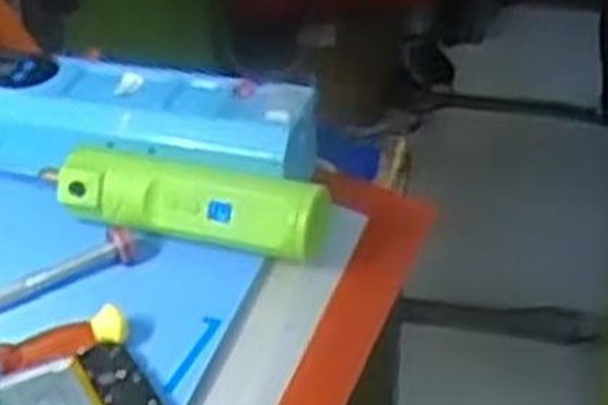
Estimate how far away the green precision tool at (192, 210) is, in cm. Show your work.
Edge pixels: (54, 179), (326, 224)
Actual size across the view ≈ 12.2 cm
Apparent size = √((326 - 54)² + (224 - 179)²) = 276 px
Focal length ≈ 1160 px
Depth = focal length × actual size / apparent size = 1160 × 12.2 / 276 = 51.3 cm
